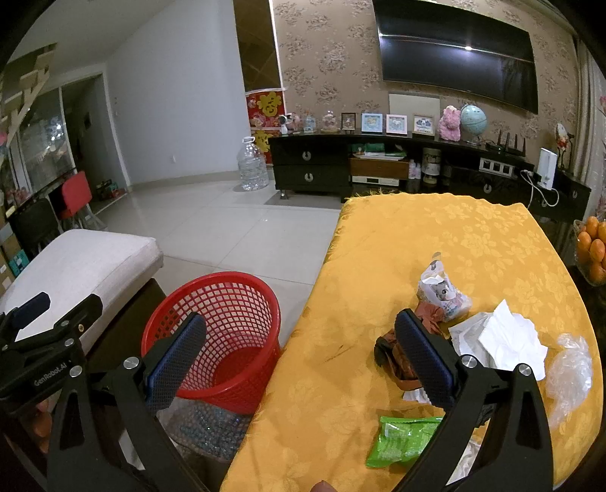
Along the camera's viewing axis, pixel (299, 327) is twenty-eight centimetres out.
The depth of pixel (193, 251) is one hundred nineteen centimetres.
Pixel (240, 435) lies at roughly twenty-eight centimetres from the camera.
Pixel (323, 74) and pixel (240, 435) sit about one hundred ninety-three centimetres from each other.
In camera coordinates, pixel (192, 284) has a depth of thirty-five centimetres.
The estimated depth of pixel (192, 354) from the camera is nine centimetres.
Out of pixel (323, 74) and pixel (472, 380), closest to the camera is pixel (472, 380).
